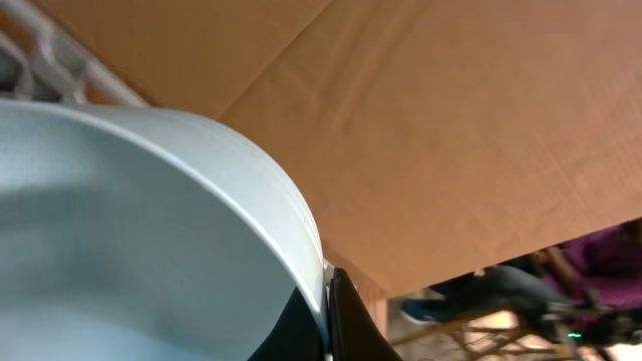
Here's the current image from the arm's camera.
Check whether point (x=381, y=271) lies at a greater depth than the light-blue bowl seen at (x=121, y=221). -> Yes.
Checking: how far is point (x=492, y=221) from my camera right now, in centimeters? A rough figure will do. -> Roughly 41 centimeters.
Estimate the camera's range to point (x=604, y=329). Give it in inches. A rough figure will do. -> Roughly 43 inches.
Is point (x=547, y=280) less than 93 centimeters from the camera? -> No.
